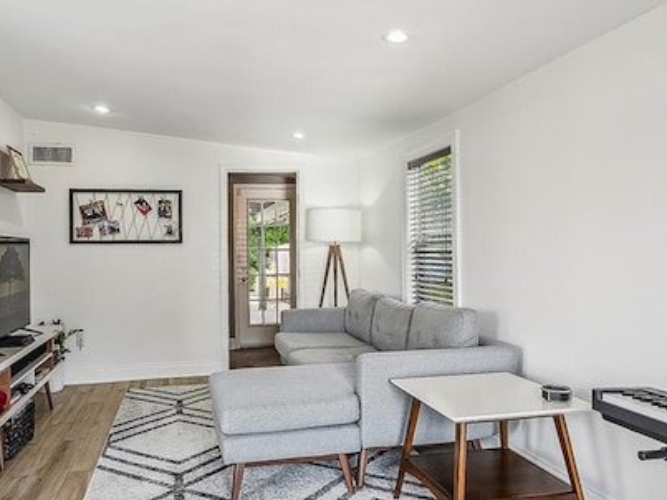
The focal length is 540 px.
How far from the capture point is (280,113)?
405 centimetres

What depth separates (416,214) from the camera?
4.48 m

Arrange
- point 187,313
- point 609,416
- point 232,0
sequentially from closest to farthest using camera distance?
point 609,416, point 232,0, point 187,313

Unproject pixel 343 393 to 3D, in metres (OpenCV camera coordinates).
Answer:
(0.04, 0.74, 2.80)

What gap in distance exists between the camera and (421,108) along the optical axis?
3.75 meters

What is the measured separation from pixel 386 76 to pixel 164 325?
130 inches

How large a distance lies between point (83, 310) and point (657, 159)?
15.2 feet

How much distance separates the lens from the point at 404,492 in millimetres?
2810

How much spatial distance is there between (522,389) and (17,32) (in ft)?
10.3

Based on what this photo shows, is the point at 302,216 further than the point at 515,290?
Yes

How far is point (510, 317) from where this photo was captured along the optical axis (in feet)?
10.6

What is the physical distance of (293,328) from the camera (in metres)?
4.68

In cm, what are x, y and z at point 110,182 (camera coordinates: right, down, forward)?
(-215, -64, 497)

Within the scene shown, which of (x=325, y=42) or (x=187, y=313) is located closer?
(x=325, y=42)

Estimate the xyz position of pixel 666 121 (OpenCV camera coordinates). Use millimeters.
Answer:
(1303, -507, 2224)

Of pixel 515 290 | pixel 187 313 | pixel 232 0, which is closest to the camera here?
pixel 232 0

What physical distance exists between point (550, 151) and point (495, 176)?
50 centimetres

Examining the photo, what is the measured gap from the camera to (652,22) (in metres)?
2.27

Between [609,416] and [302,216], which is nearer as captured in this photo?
[609,416]

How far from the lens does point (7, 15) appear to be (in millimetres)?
2493

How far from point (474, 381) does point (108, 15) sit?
2516mm

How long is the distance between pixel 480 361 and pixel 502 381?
23 cm

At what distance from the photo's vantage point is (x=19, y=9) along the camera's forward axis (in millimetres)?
2395
